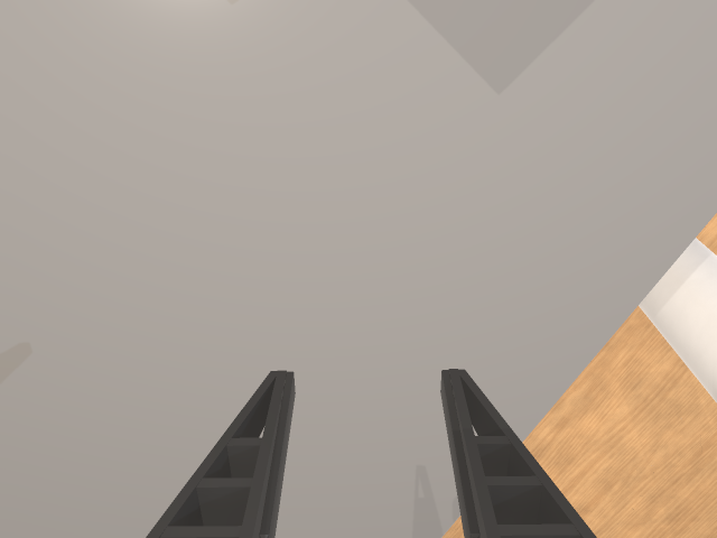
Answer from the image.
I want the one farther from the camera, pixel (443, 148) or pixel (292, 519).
Pixel (292, 519).
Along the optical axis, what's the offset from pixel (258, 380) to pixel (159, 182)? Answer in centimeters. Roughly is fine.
-5 centimeters.
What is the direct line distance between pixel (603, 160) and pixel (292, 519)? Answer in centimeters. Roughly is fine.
26 centimeters.
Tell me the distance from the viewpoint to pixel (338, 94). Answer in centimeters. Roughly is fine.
26 centimeters.
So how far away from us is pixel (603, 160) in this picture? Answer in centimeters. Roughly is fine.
28 centimeters.
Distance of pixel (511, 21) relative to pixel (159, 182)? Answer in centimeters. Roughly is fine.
16 centimeters.
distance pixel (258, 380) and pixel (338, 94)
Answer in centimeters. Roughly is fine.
15 centimeters.
